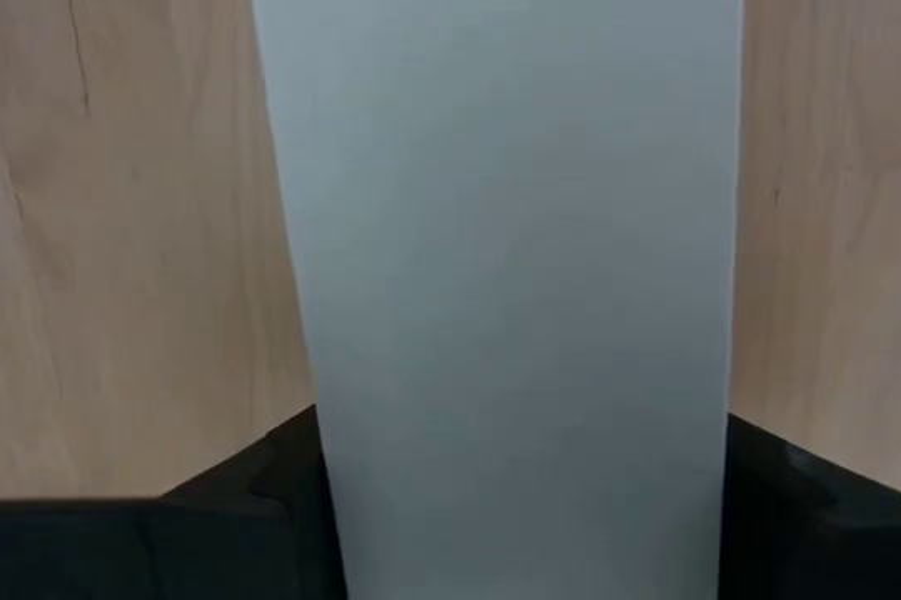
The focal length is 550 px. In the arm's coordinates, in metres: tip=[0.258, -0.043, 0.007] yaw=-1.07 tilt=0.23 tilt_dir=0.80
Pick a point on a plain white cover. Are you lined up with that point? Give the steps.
Plain white cover: at (501, 300)
Where the gripper would land: (509, 394)
Error right in the picture ≈ -0.003 m
Error up in the picture ≈ 0.024 m
Picture right, in the arm's axes = (cos(yaw), sin(yaw)) = (cos(-1.07), sin(-1.07)) = (0.480, -0.877)
Picture up, in the arm's axes = (-sin(yaw), cos(yaw)) = (0.877, 0.480)
Move = error right * picture right + error up * picture up = -0.003 * (0.480, -0.877) + 0.024 * (0.877, 0.480) = (0.020, 0.014) m
Target = tip + move = (0.258, -0.043) + (0.020, 0.014) = (0.278, -0.029) m
Distance to move = sqrt(0.020^2 + 0.014^2) = 0.024 m
Lined up (within 0.02 m)? 0.024 >= 0.02, so no
